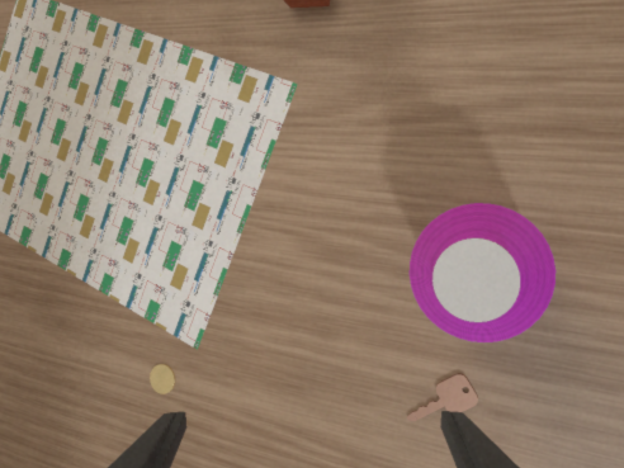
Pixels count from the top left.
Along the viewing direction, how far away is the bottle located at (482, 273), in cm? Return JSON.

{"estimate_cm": 16.8}

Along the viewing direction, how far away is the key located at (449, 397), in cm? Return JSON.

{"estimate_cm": 29.0}

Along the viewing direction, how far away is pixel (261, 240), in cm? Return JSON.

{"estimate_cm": 34.2}

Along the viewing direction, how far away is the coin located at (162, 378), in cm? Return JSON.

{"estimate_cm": 37.1}

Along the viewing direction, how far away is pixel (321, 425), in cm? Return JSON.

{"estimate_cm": 32.5}

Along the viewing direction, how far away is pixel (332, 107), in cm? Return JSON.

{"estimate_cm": 32.3}

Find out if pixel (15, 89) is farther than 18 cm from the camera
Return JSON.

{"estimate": true}

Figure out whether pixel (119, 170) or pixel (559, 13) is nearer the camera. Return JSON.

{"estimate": "pixel (559, 13)"}

